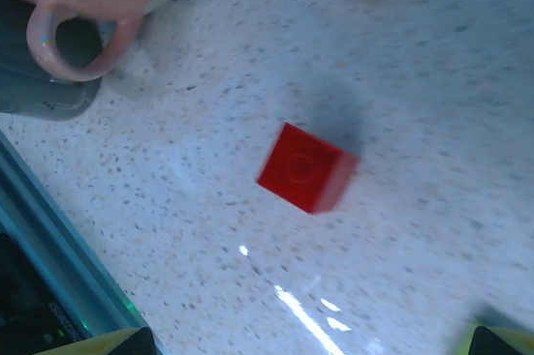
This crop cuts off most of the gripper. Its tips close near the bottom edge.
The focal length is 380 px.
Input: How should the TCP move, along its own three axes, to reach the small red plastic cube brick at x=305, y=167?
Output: left 0.2cm; up 1.2cm; forward 9.2cm
